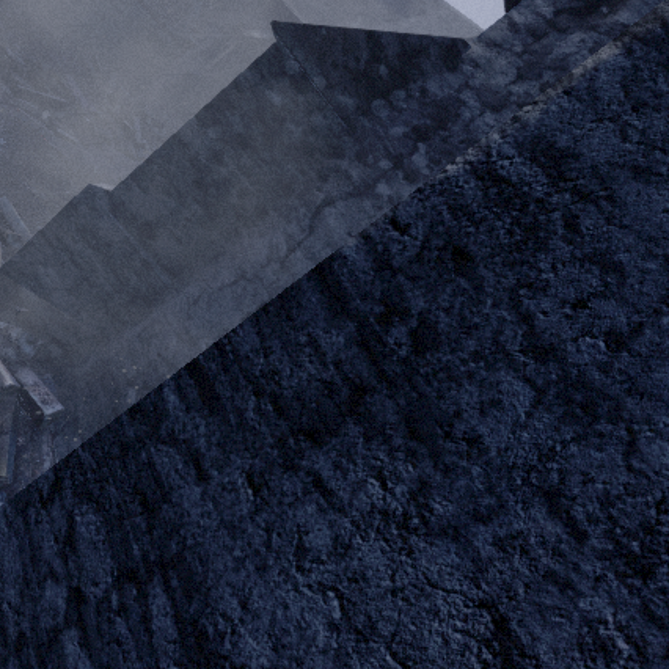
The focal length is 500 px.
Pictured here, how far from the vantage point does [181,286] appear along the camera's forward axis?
525 centimetres

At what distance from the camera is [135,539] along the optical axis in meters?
1.82

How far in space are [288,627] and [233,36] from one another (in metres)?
26.5

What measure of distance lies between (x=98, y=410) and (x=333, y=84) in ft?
13.8

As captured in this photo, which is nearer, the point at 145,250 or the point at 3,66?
the point at 145,250

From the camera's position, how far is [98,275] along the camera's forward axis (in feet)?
17.2

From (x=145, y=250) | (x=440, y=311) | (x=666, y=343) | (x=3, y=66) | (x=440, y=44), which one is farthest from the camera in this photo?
(x=3, y=66)

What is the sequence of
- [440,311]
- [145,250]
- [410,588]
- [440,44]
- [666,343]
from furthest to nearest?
1. [145,250]
2. [440,44]
3. [440,311]
4. [410,588]
5. [666,343]

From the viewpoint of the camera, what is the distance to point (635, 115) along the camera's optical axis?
1521 mm

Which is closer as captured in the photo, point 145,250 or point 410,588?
point 410,588

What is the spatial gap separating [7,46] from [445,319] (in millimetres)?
12529

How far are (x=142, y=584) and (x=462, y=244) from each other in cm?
157

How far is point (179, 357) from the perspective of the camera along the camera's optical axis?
504cm

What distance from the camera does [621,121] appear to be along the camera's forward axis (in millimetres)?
1531

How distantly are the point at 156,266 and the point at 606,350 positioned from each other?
475 centimetres

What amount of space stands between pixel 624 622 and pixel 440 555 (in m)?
0.40

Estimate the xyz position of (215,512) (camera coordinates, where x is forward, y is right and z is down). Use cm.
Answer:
(173, -41, 59)

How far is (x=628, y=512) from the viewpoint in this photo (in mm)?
1345

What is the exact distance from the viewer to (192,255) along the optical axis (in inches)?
207

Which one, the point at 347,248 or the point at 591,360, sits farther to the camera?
the point at 347,248

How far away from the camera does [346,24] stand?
20759mm

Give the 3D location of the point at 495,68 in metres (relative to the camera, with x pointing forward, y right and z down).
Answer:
(4.48, 1.42, -2.41)

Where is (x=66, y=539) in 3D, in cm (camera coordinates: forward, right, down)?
(193, -105, 78)
